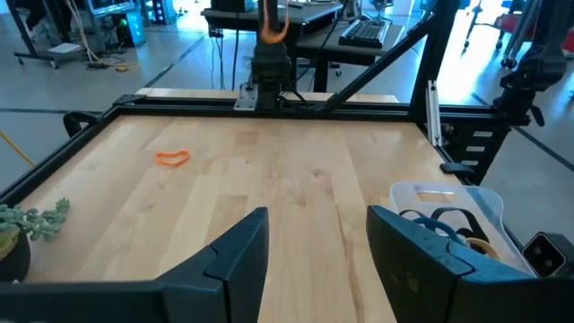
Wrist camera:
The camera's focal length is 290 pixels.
Operator: Is the plant at (19, 221) within a radius of 800 millimetres around the gripper fingertips?
Robot: Yes.
